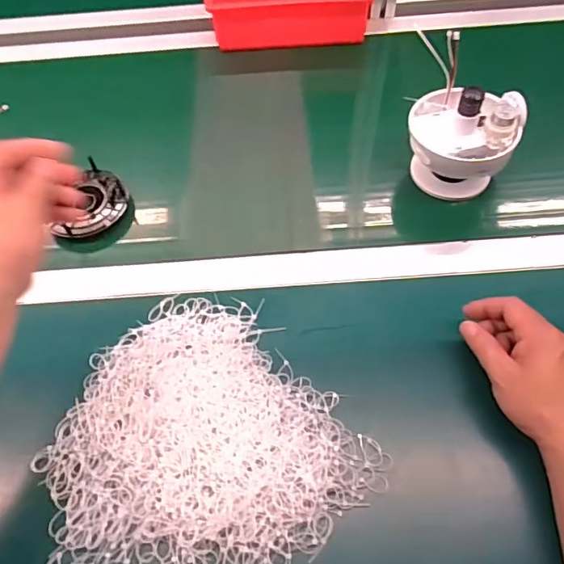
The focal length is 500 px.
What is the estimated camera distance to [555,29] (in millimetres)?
736

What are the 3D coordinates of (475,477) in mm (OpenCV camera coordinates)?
(159, 160, 407)

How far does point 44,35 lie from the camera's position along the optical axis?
2.713 feet

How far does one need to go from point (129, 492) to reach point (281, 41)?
0.62 meters

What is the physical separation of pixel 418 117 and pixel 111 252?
15.07 inches

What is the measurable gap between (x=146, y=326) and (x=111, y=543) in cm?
19.2

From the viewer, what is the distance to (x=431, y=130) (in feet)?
1.76

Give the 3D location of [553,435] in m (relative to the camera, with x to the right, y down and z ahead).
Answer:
(0.207, 0.117, 0.378)

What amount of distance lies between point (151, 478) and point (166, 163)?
0.49 metres

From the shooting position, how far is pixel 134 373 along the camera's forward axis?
1.504 ft

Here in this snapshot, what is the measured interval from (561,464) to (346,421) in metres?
0.17

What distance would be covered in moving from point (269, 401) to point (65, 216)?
233 mm

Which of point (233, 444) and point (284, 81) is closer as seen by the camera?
point (233, 444)

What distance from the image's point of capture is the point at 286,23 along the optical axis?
27.75 inches

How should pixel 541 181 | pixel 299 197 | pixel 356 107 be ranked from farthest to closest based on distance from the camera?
pixel 356 107 > pixel 541 181 > pixel 299 197

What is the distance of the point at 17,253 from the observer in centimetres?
36.6

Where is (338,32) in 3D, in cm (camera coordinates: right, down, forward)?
(8.0, -35.6, 70.8)

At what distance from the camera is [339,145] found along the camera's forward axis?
1016mm

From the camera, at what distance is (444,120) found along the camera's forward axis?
543mm

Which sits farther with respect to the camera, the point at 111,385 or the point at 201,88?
the point at 201,88

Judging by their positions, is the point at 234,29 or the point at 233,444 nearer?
the point at 233,444

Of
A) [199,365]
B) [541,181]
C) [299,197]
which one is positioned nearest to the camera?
[199,365]

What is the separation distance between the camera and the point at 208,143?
646 millimetres
